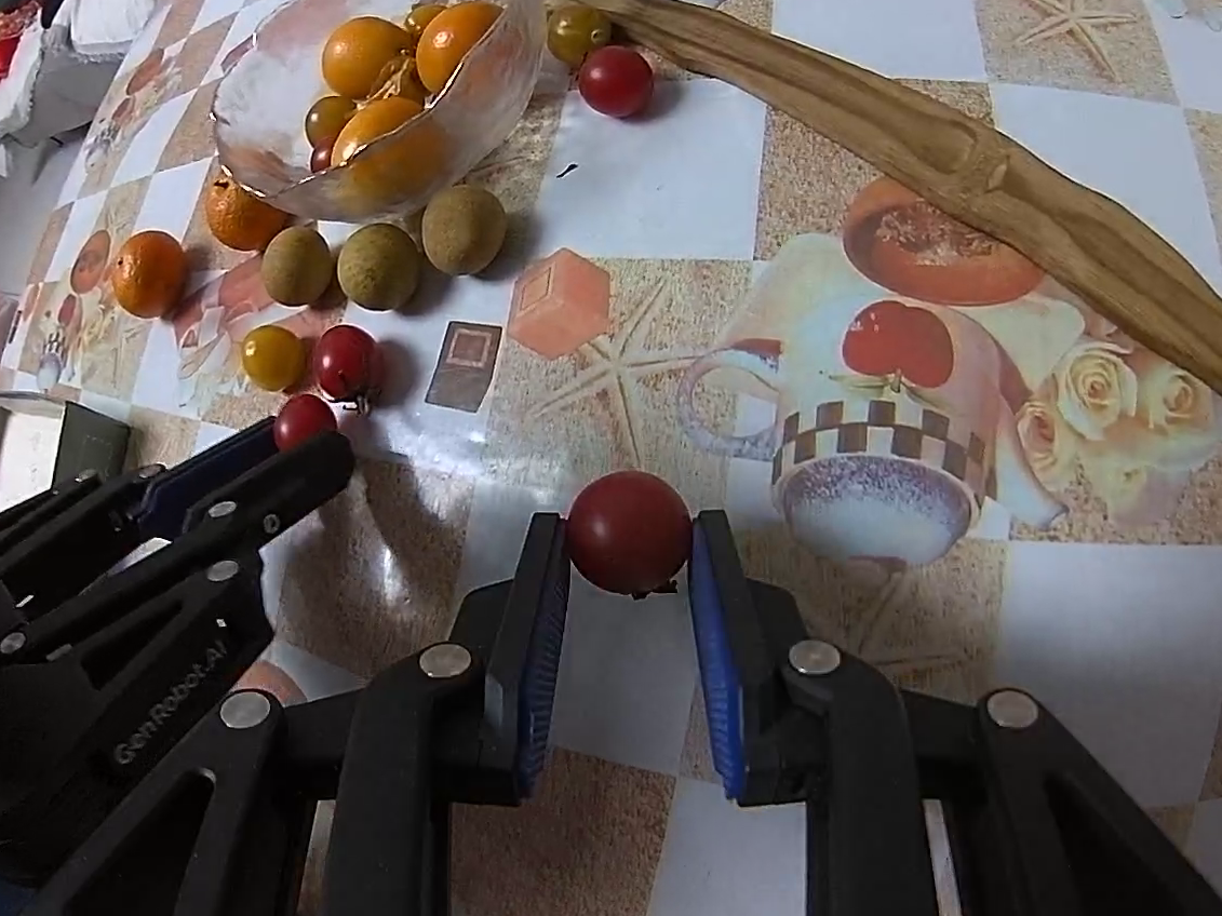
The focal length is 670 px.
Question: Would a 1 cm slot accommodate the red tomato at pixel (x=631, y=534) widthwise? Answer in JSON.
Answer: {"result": false}

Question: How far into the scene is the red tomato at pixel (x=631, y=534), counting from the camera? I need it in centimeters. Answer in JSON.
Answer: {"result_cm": 11.0}

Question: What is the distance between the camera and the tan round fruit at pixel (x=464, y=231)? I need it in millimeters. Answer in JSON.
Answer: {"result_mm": 175}

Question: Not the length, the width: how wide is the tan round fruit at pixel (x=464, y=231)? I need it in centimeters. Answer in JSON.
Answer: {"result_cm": 2.4}

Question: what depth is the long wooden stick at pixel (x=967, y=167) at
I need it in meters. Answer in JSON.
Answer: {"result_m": 0.144}

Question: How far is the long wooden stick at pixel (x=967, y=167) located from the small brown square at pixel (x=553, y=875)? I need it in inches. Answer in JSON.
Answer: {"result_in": 8.1}

